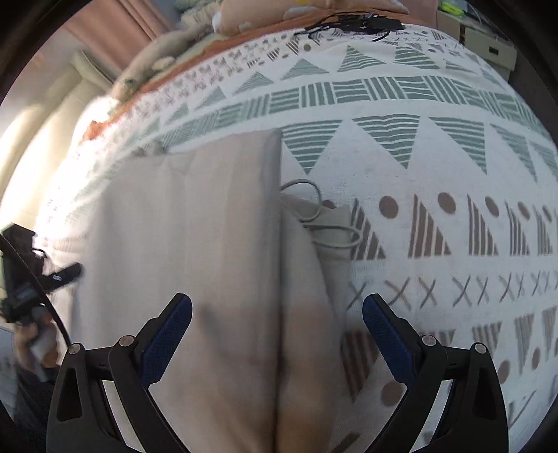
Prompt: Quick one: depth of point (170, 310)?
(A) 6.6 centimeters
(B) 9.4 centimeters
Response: (B) 9.4 centimeters

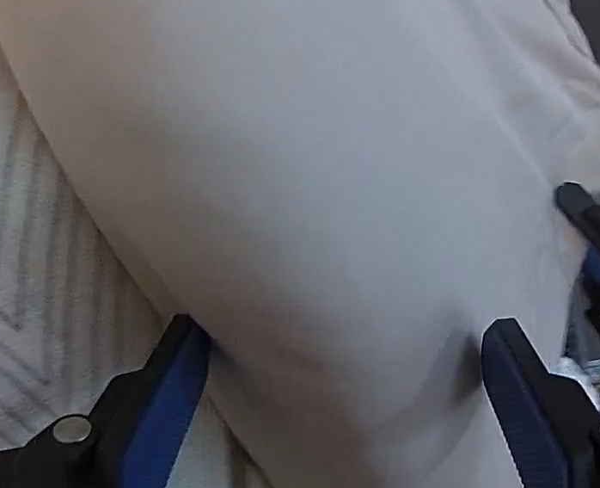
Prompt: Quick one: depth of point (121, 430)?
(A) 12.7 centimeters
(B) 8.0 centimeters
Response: (B) 8.0 centimeters

